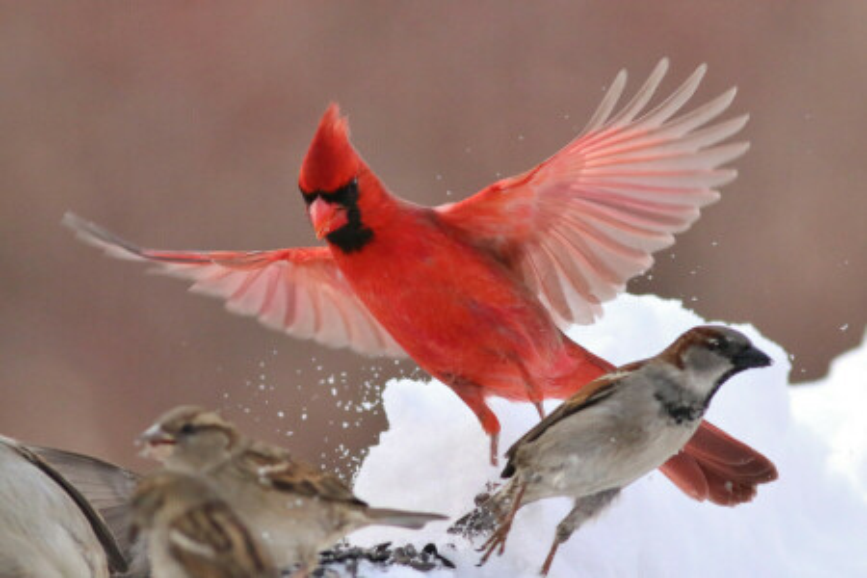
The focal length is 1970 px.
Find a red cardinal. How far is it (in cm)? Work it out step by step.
Location: (490, 262)
Opposite edges: (79, 234), (715, 199)
Apparent size = √((715 − 79)² + (234 − 199)²) = 637 px
True size ≈ 22.0 cm
Depth = focal length × true size / apparent size = 1970 × 22.0 / 637 = 68.0 cm
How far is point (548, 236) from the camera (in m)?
0.682
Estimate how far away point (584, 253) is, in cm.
66.8
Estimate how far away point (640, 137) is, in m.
0.643
